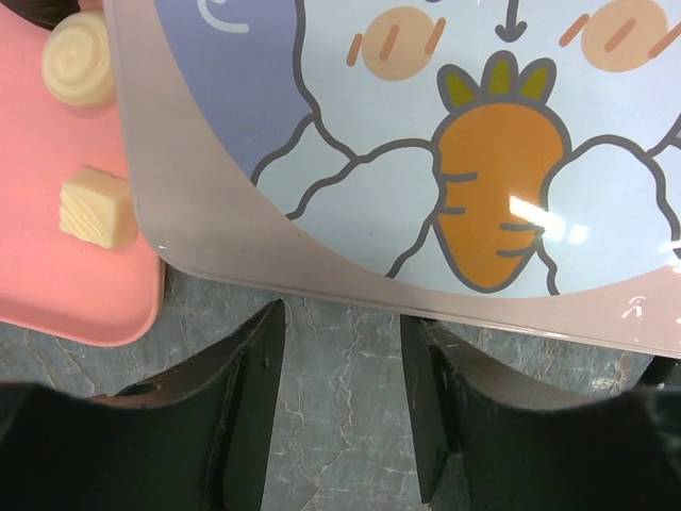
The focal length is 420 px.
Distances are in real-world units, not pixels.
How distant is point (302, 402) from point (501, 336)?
10.4 cm

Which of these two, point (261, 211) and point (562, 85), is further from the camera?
point (261, 211)

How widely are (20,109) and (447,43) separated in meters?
0.17

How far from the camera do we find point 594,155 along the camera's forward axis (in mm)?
93

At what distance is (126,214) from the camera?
0.17 meters

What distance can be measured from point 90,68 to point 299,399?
0.553ft

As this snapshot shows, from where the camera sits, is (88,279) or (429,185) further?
(88,279)

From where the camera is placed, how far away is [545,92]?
89mm

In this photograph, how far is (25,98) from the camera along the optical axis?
0.535 feet

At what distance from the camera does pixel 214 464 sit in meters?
0.07

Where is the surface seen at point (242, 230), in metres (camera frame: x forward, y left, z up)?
(0.111, 0.028, 0.007)

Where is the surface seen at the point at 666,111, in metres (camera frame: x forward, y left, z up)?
(0.088, -0.068, 0.031)

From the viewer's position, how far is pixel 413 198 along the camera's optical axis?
0.334 ft

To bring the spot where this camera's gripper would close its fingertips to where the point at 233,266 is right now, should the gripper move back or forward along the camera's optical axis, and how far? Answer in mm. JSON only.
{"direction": "back", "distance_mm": 33}

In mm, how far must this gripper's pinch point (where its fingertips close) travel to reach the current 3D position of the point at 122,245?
99

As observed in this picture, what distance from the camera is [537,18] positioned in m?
0.08

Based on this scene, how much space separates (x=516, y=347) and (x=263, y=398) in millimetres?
124

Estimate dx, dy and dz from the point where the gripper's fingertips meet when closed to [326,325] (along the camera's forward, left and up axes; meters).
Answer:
(0.044, 0.008, -0.013)

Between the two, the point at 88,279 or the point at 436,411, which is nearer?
the point at 436,411

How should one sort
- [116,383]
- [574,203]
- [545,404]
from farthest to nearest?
[116,383]
[574,203]
[545,404]

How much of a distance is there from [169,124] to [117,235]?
0.09m

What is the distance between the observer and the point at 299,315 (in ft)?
0.63

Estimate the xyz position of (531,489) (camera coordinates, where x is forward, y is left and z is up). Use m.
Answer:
(0.052, -0.023, -0.029)

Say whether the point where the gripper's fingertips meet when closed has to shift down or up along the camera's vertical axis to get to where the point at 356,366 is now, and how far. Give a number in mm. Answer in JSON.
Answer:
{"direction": "down", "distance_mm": 34}

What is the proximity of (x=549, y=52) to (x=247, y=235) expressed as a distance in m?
0.08

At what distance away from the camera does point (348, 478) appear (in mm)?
233

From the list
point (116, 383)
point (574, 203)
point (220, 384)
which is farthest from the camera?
point (116, 383)
